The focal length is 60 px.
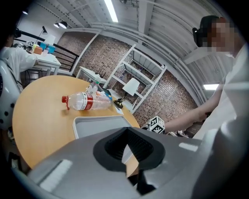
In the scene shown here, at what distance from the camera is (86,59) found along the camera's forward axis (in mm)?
1998

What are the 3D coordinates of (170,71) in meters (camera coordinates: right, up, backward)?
(1.543, 0.958, -1.632)

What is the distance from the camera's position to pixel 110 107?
0.57m

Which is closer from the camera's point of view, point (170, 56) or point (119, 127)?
point (119, 127)

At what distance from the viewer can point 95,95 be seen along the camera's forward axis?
1.198 ft

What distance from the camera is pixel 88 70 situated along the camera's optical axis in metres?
1.55

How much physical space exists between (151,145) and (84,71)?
1.84m

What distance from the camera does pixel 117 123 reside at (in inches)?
15.78

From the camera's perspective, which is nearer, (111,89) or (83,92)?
(83,92)

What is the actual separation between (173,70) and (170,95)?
0.91m

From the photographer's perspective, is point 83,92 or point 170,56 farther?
point 170,56

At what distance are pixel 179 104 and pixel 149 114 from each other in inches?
48.38

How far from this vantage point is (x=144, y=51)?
1673 millimetres

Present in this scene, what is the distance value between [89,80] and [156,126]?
2.52 meters

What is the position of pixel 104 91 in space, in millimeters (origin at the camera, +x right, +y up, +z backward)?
(-237, 88, -634)

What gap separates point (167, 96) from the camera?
1.78 metres

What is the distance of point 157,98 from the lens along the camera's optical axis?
185.4cm
